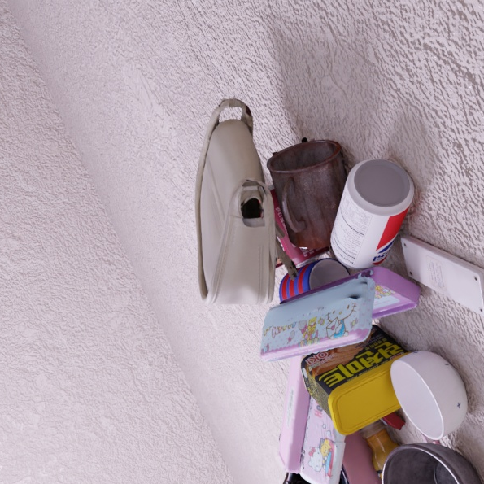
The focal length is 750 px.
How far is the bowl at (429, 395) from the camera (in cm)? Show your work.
Edges: (409, 353), (450, 434)
Physical span ≈ 10.8 cm
Span in the image = √((450 − 409)² + (434 − 353)²) = 91 px
Distance from the camera = focal length × physical span / span in the image = 750 × 10.8 / 91 = 89.0 cm
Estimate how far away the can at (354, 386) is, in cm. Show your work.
Edges: (309, 395), (407, 351)
Physical span ≈ 14.0 cm
Span in the image = √((407 − 309)² + (395 − 351)²) = 107 px
Distance from the camera = focal length × physical span / span in the image = 750 × 14.0 / 107 = 98.1 cm
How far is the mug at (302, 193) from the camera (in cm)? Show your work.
Edges: (305, 139), (306, 248)
Physical span ≈ 12.9 cm
Span in the image = √((306 − 305)² + (248 − 139)²) = 109 px
Distance from the camera = focal length × physical span / span in the image = 750 × 12.9 / 109 = 88.8 cm
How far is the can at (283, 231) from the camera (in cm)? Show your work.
Edges: (269, 185), (328, 251)
Physical span ≈ 12.2 cm
Span in the image = √((328 − 269)² + (251 − 185)²) = 89 px
Distance from the camera = focal length × physical span / span in the image = 750 × 12.2 / 89 = 102.8 cm
